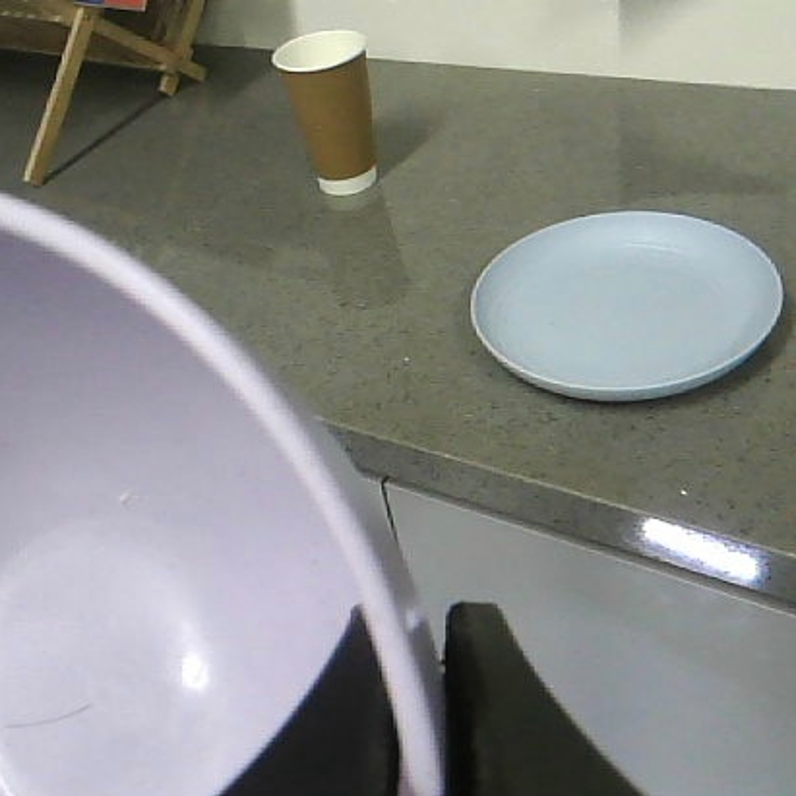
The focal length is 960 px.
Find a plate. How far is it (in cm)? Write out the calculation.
Location: (609, 305)
Edge pixels: (471, 306), (779, 306)
Apparent size = 779 - 471 = 308 px
Physical size ≈ 22.2 cm
Depth = focal length · physical size / apparent size = 960 · 22.2 / 308 = 69.2 cm
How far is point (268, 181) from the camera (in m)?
1.003
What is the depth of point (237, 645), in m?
0.150
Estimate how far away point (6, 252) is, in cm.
12.3
